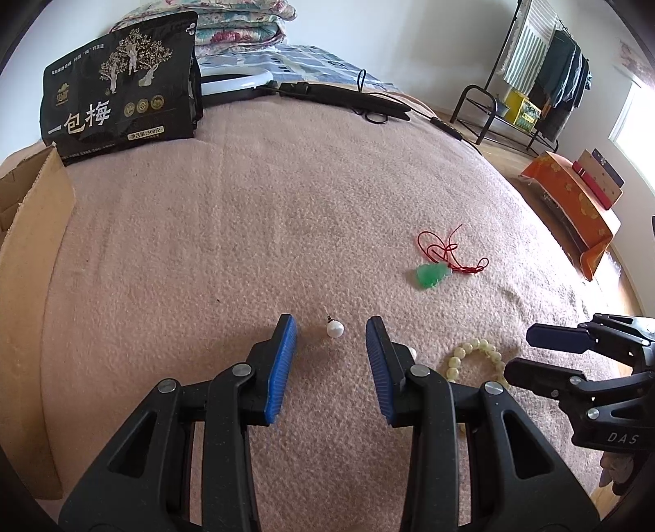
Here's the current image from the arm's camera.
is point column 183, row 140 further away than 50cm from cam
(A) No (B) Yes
(A) No
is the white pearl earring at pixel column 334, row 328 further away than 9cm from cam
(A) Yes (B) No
(A) Yes
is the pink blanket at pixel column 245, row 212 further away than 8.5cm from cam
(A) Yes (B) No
(A) Yes
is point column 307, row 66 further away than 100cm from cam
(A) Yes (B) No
(B) No
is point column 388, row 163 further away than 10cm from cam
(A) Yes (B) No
(A) Yes
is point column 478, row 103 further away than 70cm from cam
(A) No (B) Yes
(B) Yes
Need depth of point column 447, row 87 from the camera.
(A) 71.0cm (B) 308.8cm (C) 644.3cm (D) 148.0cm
(D) 148.0cm
